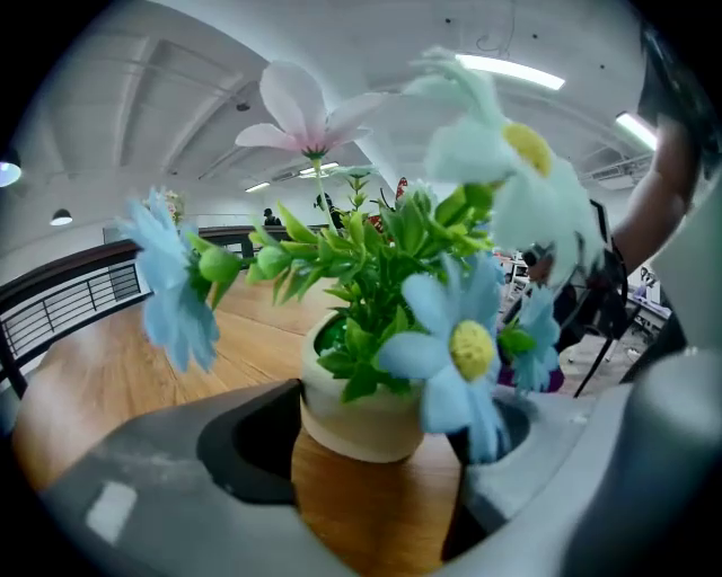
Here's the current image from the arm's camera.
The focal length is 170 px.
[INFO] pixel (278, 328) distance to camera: 10.3 in
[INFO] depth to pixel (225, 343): 8.2 in
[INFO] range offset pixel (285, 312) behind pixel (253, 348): 4.5 in
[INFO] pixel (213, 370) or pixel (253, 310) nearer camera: pixel (213, 370)
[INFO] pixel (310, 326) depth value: 10.6 in
